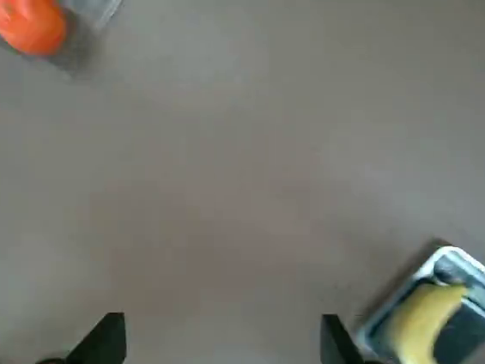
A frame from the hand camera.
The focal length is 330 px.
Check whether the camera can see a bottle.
No
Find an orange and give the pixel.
(x=26, y=24)
